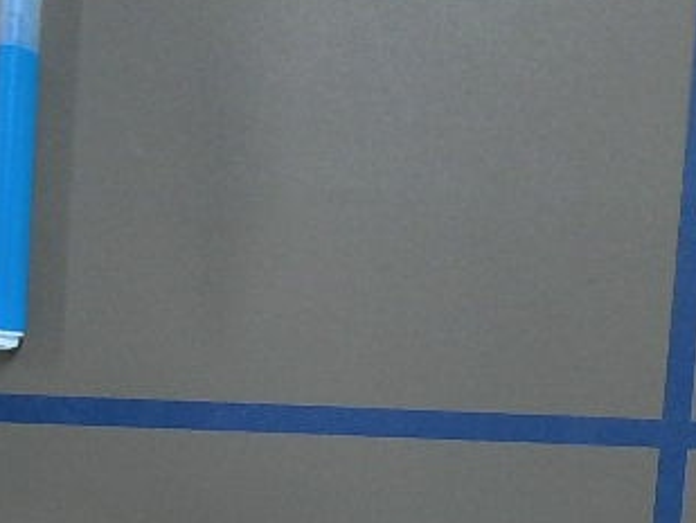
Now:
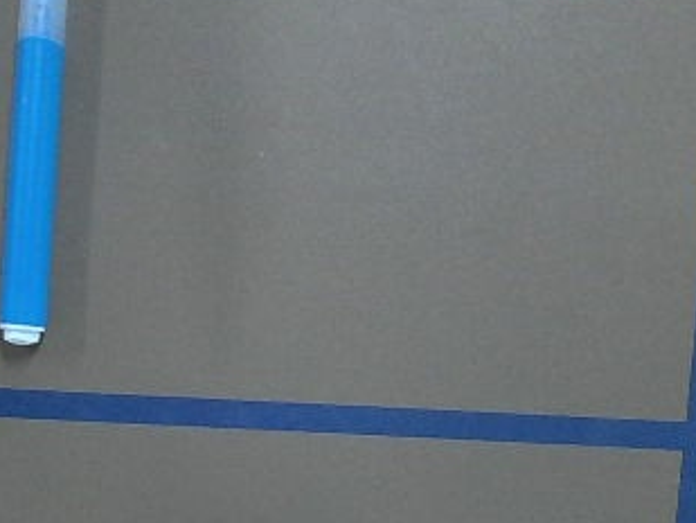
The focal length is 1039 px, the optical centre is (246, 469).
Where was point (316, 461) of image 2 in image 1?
[295, 462]
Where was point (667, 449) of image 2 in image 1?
[645, 447]
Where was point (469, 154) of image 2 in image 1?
[444, 156]
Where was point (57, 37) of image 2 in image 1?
[31, 44]
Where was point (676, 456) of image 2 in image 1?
[654, 453]
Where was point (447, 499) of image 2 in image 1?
[425, 498]
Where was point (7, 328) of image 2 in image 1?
out of view
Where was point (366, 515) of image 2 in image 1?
[345, 515]
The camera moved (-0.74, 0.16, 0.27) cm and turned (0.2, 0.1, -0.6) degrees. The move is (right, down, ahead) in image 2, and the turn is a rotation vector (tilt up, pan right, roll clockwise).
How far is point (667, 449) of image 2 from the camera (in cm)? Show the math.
Same point in image 1: (645, 447)
Lens distortion: small
With the camera's turn undone = (645, 447) rotated by (-0.2, -0.1, 0.6) degrees = (643, 455)
Parallax in x = 643 − 667 = -24 px
Pixels from centre = 643 − 246 = 397 px
Depth = (focal length × move right − pixels from centre × move ahead) / parallax = (1039 × (-0.74) − 397 × 0.27) / (-24) = (-768.86 − 107.19) / (-24) = -876.05 / (-24) = 36.5 cm
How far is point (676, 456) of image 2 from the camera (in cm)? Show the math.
Same point in image 1: (654, 453)
Lens distortion: small
With the camera's turn undone = (654, 453) rotated by (-0.2, -0.1, 0.6) degrees = (652, 461)
Parallax in x = 652 − 676 = -24 px
Pixels from centre = 652 − 246 = 406 px
Depth = (focal length × move right − pixels from centre × move ahead) / parallax = (1039 × (-0.74) − 406 × 0.27) / (-24) = (-768.86 − 109.62) / (-24) = -878.48 / (-24) = 36.6 cm
